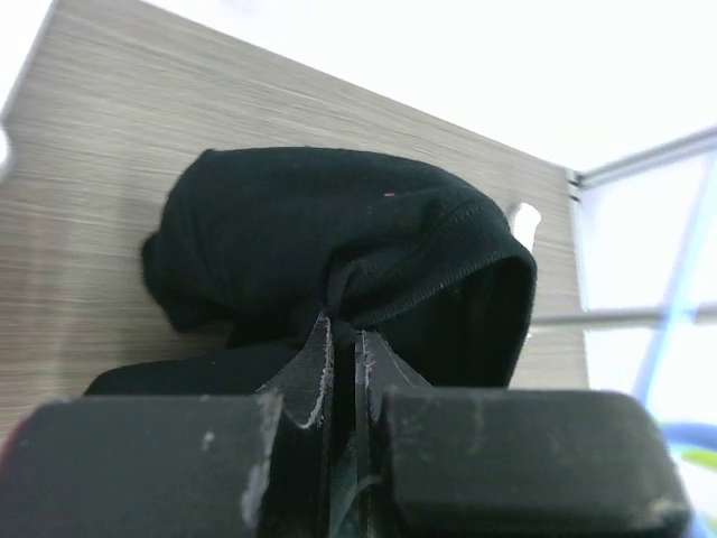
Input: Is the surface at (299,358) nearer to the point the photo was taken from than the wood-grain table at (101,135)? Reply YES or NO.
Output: YES
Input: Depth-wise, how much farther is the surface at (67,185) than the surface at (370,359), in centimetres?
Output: 23.7
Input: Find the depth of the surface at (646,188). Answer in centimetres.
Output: 75.2
